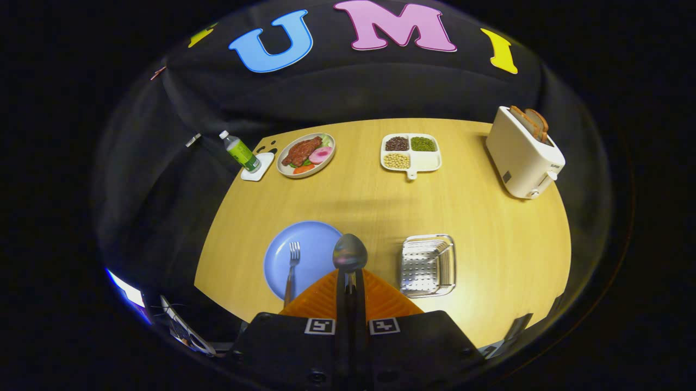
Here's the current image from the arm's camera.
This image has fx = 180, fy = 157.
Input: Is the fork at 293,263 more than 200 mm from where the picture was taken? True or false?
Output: True.
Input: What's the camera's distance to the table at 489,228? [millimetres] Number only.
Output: 282
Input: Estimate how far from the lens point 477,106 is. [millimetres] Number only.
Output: 454
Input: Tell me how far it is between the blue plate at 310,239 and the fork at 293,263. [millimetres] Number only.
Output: 70
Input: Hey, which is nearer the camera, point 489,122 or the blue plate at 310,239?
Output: blue plate at 310,239
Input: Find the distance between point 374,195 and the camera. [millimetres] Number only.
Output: 402
